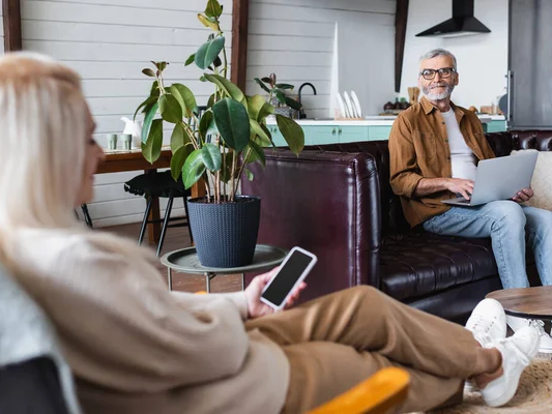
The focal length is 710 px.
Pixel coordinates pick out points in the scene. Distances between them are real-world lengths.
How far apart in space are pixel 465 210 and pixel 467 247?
0.24 meters

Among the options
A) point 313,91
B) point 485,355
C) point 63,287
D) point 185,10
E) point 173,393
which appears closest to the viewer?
point 63,287

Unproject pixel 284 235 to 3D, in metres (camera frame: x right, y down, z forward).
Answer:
(0.04, 0.13, 3.15)

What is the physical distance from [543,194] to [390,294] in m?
1.57

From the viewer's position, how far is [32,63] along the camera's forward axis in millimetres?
1132

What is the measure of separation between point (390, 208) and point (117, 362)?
260 centimetres

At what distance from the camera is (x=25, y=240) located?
1.06 m

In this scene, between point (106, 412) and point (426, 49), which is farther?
point (426, 49)

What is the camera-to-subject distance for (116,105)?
254 inches

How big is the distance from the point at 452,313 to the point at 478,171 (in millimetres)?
635

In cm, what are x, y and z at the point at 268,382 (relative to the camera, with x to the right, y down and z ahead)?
(-1, 34, 136)

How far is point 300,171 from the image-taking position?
3.04m

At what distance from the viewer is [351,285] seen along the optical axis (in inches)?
112

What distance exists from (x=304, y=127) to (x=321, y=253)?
409 cm

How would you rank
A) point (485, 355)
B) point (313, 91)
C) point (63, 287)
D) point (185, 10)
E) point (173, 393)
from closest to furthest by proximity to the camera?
point (63, 287) < point (173, 393) < point (485, 355) < point (185, 10) < point (313, 91)

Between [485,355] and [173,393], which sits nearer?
[173,393]

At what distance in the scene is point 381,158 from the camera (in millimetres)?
3627

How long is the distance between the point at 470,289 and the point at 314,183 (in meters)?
0.89

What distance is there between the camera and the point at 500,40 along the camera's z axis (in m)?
7.85

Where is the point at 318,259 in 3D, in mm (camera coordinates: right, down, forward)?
(178, 220, 2976)

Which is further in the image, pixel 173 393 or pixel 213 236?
pixel 213 236

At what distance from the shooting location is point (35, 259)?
1064 mm

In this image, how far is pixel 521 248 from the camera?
125 inches
